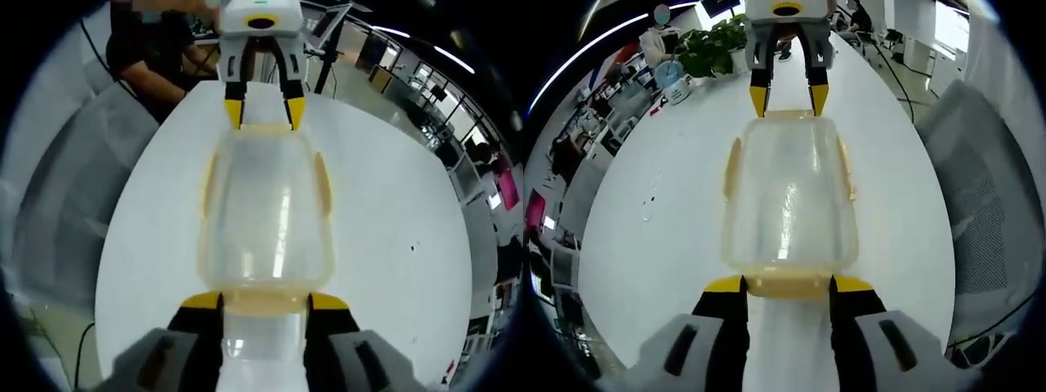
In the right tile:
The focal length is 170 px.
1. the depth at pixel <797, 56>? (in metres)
Roughly 0.59 m.
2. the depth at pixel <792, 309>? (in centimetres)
The depth is 18 cm.
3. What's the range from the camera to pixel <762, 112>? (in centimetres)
19 cm from the camera.
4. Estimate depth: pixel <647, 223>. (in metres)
Roughly 0.28 m from the viewpoint.
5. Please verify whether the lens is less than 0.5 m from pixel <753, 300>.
yep
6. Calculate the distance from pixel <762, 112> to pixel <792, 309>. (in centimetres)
That's roughly 25 cm.
